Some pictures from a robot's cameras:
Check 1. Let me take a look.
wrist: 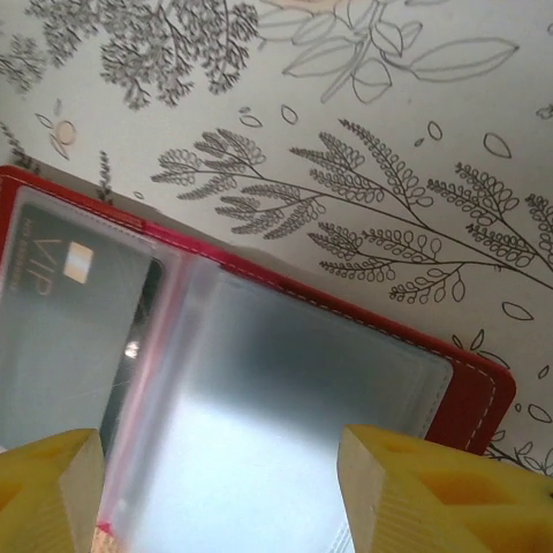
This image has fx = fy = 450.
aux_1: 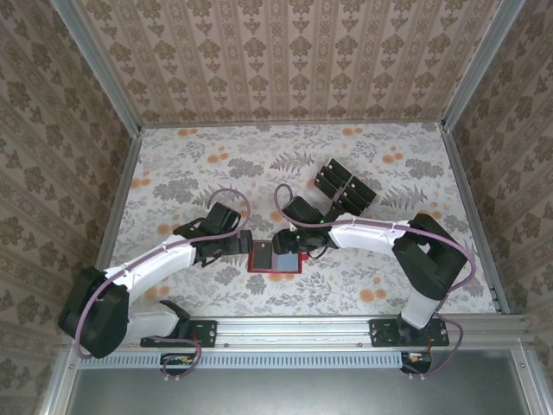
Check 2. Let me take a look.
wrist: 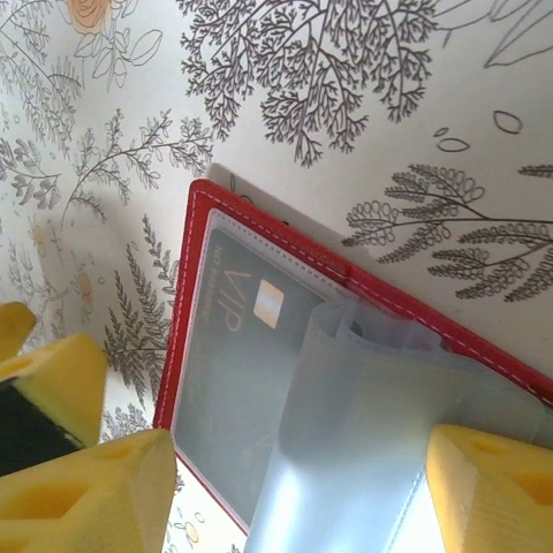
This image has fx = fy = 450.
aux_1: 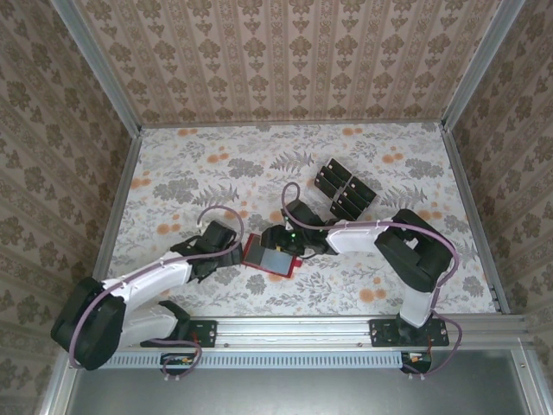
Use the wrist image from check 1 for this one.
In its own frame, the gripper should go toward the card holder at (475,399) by 6 cm right and 0 cm up.
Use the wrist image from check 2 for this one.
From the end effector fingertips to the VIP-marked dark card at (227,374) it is 5 cm.
